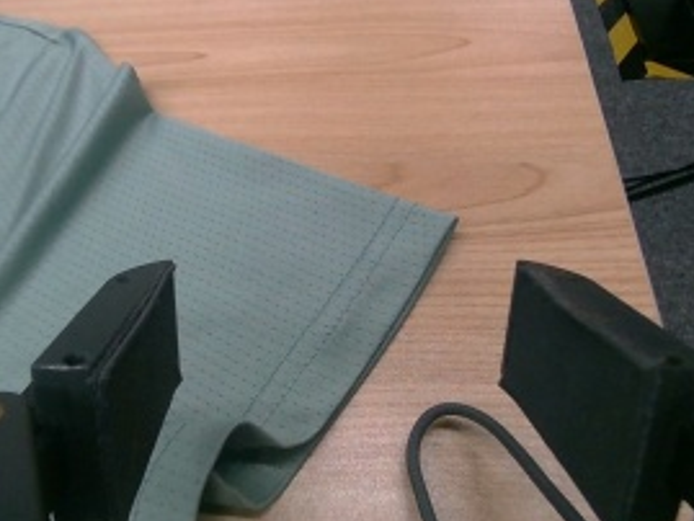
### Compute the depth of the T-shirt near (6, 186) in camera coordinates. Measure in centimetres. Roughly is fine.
18 cm

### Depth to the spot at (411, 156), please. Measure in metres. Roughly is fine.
0.18 m

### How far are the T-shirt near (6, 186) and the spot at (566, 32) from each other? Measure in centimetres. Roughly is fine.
20 cm

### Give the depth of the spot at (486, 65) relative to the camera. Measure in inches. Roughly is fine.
8 in

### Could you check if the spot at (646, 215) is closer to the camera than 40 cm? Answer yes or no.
No

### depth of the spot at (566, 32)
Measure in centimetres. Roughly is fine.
21 cm

